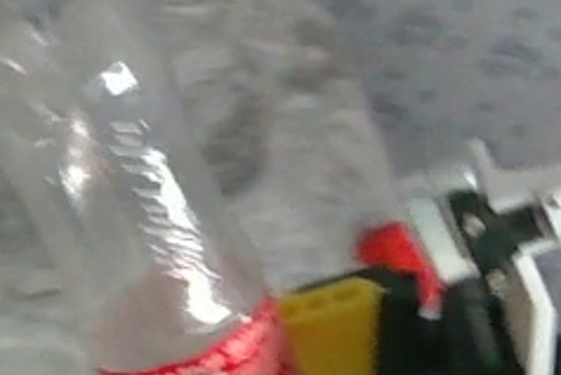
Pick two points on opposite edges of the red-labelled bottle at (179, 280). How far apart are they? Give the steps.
Real size ~ 6.0 cm
Endpoints: (79, 324), (252, 248)
Size in pixels = sqrt((252 - 79)**2 + (324 - 248)**2) = 189 px
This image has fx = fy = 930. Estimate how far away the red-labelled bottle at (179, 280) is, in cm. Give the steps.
Distance = focal length * real size / size in pixels = 930 * 6.0 / 189 = 29.5 cm
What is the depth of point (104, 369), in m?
0.29
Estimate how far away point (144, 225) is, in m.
0.28
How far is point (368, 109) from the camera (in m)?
0.77
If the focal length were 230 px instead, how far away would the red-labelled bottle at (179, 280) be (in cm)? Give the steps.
Distance = focal length * real size / size in pixels = 230 * 6.0 / 189 = 7.3 cm
